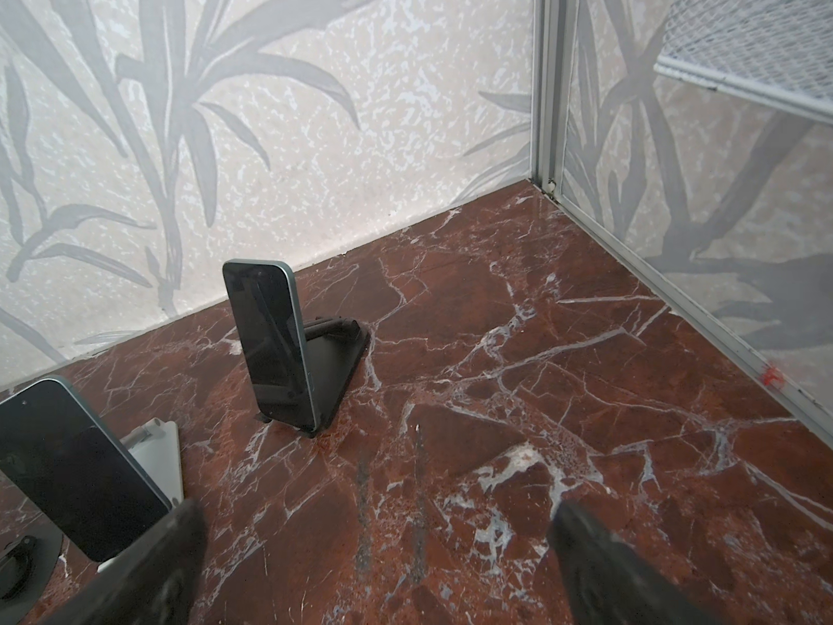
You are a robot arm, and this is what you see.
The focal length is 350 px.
> From the camera's view, to reach the white stand at <152, 441>, which way must the black stand at <336, 337> travel horizontally? Answer in JSON.
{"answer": "left"}
> As seen in the frame, should the black stand at <336, 337> be carried up or down to reach the white stand at <152, 441>? Answer in JSON.
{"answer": "down"}
